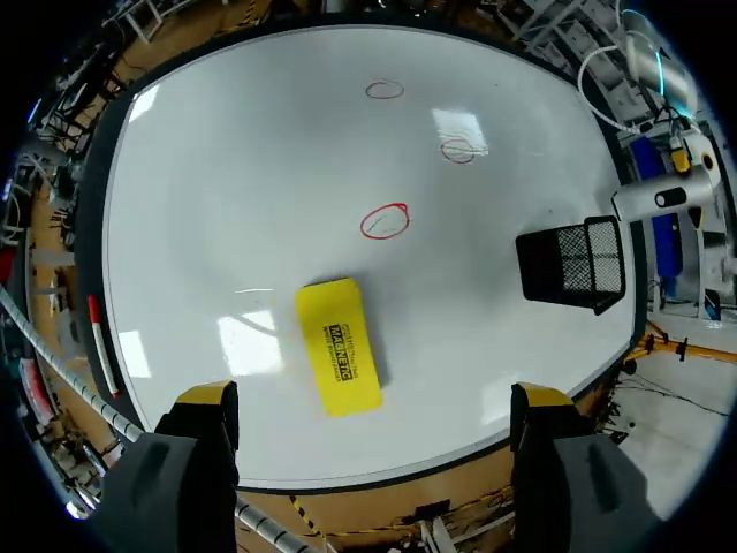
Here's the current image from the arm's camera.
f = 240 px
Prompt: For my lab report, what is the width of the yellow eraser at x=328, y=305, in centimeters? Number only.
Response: 4.7

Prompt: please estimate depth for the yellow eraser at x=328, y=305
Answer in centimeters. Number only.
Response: 17.5

